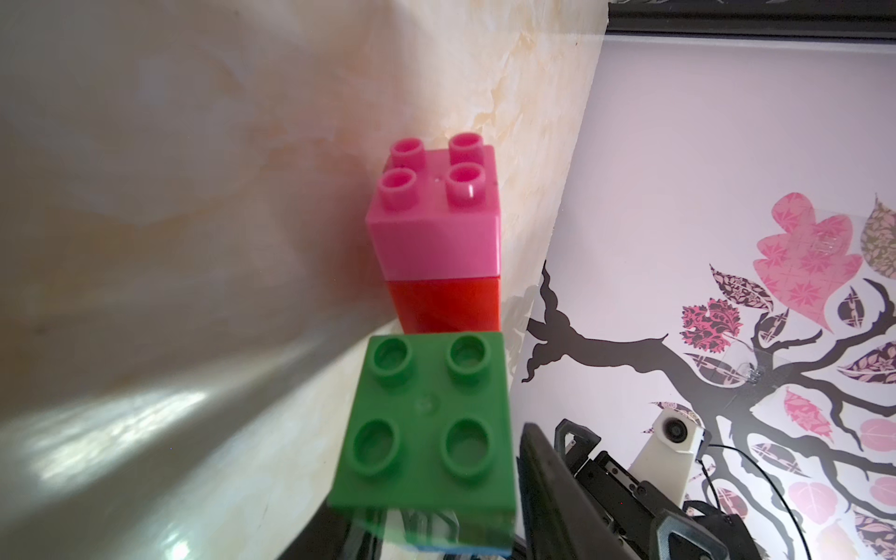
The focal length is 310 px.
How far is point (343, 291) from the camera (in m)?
0.101
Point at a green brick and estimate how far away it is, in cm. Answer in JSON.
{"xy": [427, 446], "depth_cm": 6.2}
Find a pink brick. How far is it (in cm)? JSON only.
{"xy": [434, 214], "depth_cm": 7.4}
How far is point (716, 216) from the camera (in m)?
0.492
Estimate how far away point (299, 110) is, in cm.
7.0
